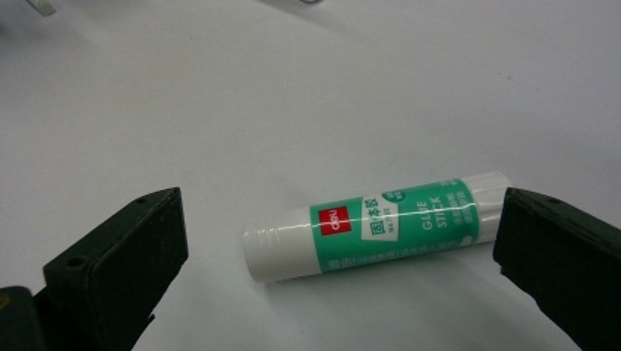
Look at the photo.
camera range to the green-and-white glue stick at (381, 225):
111 millimetres
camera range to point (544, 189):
133 millimetres
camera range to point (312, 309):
122 millimetres
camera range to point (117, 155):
184 millimetres
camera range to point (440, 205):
112 millimetres
